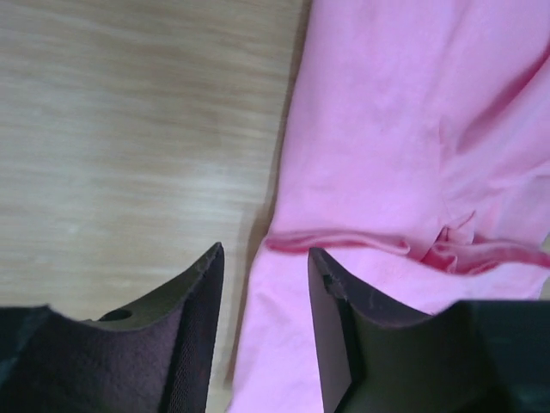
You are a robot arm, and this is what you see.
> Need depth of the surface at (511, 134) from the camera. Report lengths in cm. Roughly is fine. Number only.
21
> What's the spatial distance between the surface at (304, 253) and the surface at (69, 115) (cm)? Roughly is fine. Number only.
15
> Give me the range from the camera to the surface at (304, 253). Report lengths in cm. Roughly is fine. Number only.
22
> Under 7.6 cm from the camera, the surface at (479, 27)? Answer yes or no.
No
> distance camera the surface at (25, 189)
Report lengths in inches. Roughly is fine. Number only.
7
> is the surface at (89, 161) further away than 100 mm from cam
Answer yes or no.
Yes
